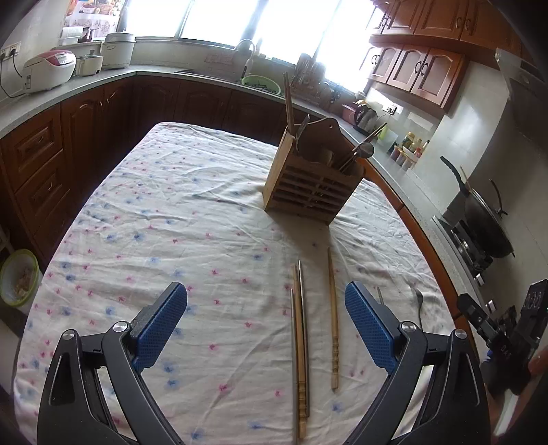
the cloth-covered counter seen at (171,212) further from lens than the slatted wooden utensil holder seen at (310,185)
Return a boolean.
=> false
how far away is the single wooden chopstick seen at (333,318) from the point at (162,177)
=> Roughly 0.362 metres.
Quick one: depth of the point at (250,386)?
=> 0.167 metres from the camera.
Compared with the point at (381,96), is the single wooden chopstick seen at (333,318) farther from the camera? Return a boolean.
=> false
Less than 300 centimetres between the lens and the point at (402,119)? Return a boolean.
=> true
